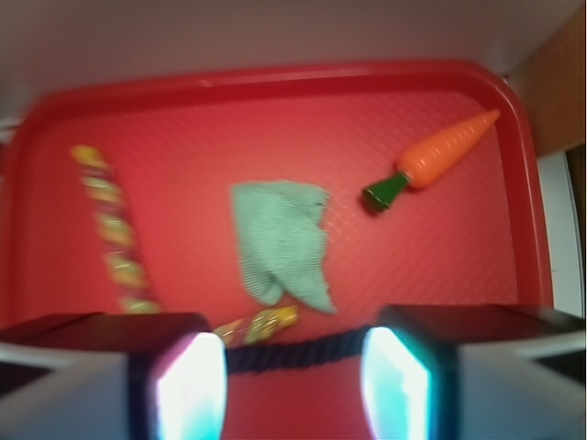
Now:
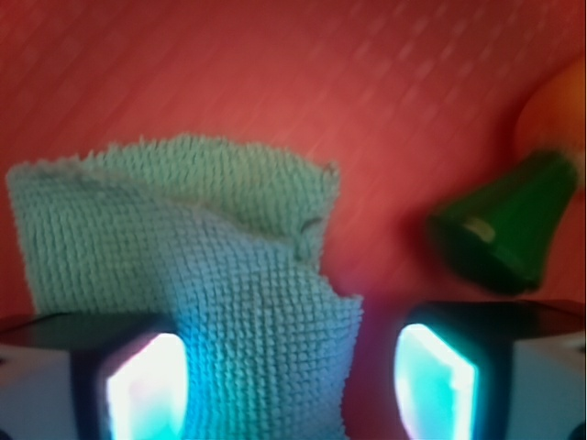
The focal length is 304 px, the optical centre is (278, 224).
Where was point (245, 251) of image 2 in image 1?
[302, 200]
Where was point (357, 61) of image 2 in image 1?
[341, 139]
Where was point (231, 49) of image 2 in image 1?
[297, 137]
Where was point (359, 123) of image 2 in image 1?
[341, 160]
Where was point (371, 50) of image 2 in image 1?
[346, 135]
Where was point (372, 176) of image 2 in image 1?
[346, 178]
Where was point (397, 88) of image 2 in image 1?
[355, 148]
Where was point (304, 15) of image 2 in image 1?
[322, 123]
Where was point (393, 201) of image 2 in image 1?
[354, 187]
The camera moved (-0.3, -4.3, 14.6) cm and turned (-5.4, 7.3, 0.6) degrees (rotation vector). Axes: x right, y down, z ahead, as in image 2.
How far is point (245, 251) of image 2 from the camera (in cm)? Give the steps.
Match in image 1: (302, 200)
Lens distortion: small
Without the rotation = (302, 200) rotated by (5.4, -7.3, -0.6) degrees = (263, 171)
Parallax in y = 171 - 251 = -80 px
Pixels from centre = 171 - 224 = -53 px
Depth = (focal length * move down - pixels from centre * move ahead) / parallax = (304 * (-4.3) - (-53) * 14.6) / (-80) = (-1307.2 - (-773.8)) / (-80) = -533.4 / (-80) = 6.7 cm
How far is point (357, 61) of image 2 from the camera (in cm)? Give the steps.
Match in image 1: (341, 139)
Lens distortion: small
Without the rotation = (341, 139) rotated by (5.4, -7.3, -0.6) degrees = (302, 109)
Parallax in x = 302 - 357 = -55 px
Pixels from centre = 302 - 278 = 24 px
Depth = (focal length * move right - pixels from centre * move ahead) / parallax = (304 * (-0.3) - 24 * 14.6) / (-55) = (-91.2 - 350.4) / (-55) = -441.6 / (-55) = 8.0 cm
